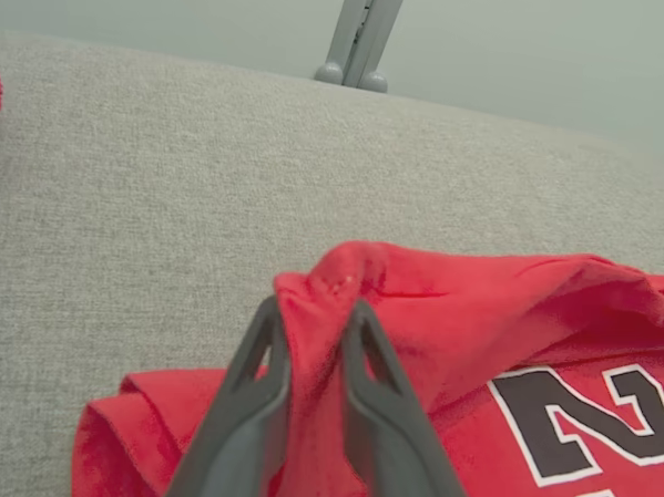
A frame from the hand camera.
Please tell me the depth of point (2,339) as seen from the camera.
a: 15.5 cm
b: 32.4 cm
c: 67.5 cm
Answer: a: 15.5 cm
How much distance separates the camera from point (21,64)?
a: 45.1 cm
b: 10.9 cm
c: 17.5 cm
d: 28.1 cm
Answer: d: 28.1 cm
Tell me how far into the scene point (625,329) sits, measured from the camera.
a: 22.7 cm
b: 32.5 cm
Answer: a: 22.7 cm
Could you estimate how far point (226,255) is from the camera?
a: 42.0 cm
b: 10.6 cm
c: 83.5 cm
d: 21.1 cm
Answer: d: 21.1 cm
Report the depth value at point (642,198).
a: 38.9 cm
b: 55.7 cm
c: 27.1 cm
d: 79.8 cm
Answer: a: 38.9 cm
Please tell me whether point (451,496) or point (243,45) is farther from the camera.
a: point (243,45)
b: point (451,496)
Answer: a: point (243,45)
